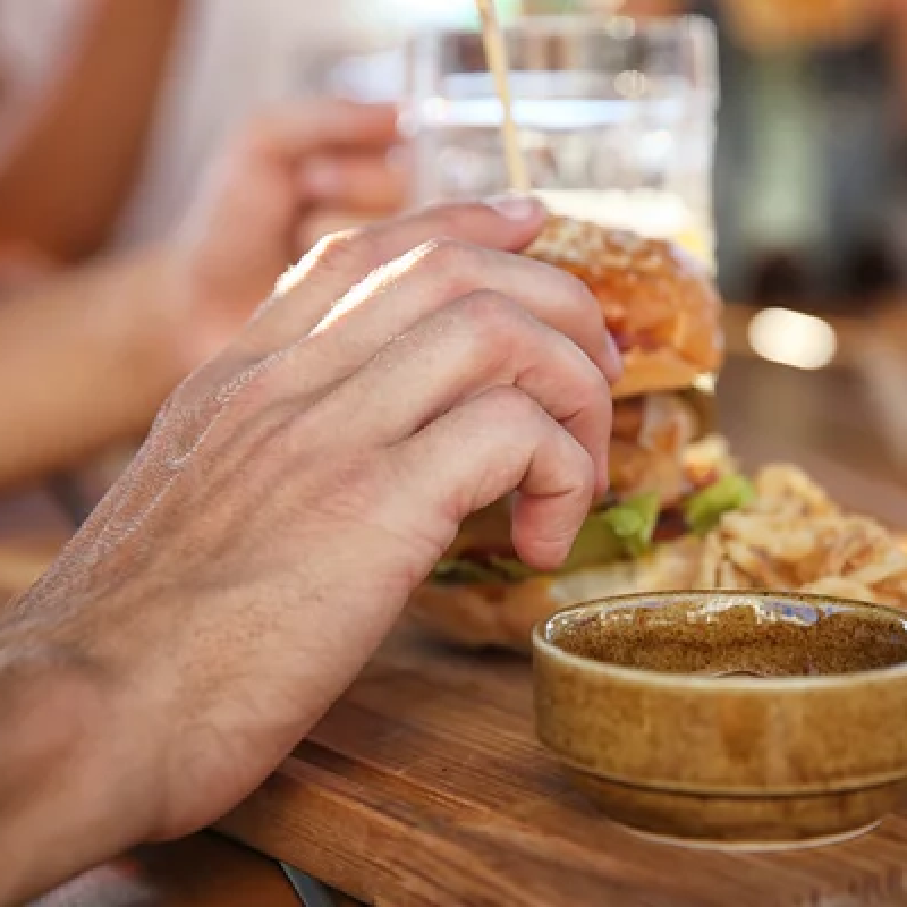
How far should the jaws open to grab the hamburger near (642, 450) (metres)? 0.104 m.
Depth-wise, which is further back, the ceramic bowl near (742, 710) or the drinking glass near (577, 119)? The drinking glass.
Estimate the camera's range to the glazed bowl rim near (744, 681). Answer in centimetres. 50.2 cm.
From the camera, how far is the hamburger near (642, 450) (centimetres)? 67.6 cm.
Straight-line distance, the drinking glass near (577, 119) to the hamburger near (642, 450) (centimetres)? 20.5 cm.
